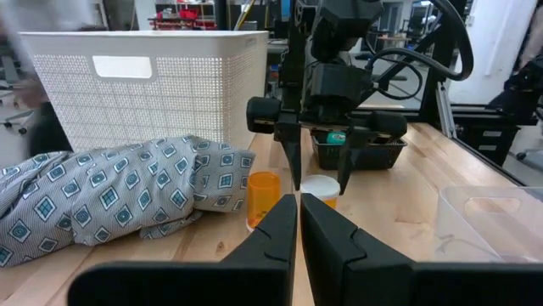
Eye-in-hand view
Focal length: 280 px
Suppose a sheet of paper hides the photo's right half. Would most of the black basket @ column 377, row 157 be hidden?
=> Yes
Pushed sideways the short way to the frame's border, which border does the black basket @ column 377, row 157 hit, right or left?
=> Right
